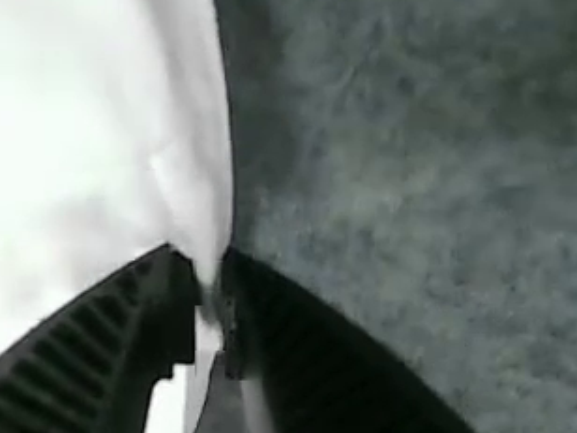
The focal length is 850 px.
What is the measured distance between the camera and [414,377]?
0.344 feet

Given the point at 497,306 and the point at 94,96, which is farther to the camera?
the point at 497,306

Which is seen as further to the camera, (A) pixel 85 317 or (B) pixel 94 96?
(B) pixel 94 96

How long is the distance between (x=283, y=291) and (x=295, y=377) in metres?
0.021

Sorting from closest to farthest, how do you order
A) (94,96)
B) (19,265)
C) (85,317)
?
(85,317)
(94,96)
(19,265)

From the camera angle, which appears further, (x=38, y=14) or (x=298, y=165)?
(x=298, y=165)

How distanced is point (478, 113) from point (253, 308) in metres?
0.051

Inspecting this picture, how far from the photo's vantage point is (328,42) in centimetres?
13.4

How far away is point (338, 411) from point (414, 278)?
73 millimetres

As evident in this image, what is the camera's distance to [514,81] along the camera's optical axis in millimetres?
137

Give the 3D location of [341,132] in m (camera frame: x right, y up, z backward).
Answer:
(0.009, 0.015, -0.146)

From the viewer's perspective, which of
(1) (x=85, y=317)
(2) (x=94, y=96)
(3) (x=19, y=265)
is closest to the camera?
(1) (x=85, y=317)

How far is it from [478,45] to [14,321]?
10.5 cm

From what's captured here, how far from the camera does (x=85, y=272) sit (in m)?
0.160

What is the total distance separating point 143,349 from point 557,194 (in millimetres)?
80

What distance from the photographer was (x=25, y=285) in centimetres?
16.6

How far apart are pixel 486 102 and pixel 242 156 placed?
0.043 meters

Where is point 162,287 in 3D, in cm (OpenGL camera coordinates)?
(-1.8, -1.0, -12.0)

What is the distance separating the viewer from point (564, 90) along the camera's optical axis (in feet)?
0.451

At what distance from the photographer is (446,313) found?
176 mm

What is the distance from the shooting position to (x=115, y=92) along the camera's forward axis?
13.3cm

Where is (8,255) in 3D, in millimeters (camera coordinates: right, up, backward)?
(-54, -8, -162)

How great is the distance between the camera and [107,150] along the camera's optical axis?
0.465ft
